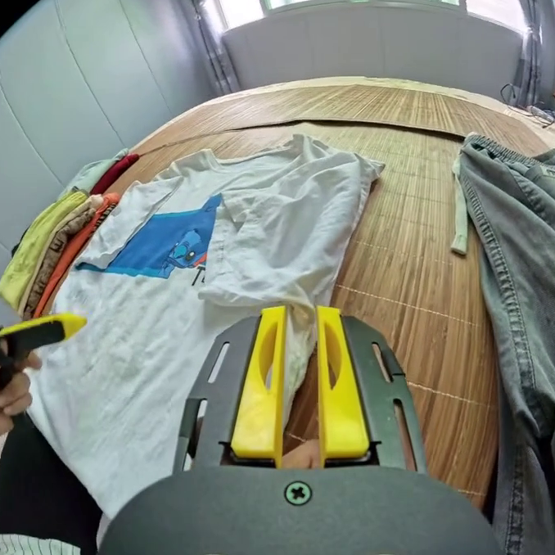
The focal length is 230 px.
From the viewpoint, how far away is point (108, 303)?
0.981 feet

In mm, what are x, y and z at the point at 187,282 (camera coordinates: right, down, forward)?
(-111, 3, 274)

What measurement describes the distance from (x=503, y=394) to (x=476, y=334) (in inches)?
2.39

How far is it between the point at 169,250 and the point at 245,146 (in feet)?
1.155

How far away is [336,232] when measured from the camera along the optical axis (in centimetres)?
21.9

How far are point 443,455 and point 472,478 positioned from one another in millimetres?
35

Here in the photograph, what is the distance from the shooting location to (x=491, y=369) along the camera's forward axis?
5.01 inches

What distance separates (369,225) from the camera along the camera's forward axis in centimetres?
26.4

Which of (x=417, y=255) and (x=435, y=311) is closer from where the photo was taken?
(x=435, y=311)

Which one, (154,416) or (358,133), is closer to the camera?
(154,416)

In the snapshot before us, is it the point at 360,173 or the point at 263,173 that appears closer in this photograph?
the point at 360,173

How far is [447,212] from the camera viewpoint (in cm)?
24.8

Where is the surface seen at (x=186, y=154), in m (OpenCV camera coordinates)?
(-0.280, -0.379, 0.630)

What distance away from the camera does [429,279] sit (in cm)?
19.9

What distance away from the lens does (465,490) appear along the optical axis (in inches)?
3.08

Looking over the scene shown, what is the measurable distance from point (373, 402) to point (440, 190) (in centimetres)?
34.7

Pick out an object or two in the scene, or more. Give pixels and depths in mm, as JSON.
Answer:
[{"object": "bamboo mat", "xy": [408, 249], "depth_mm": 228}]

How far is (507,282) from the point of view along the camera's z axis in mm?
139
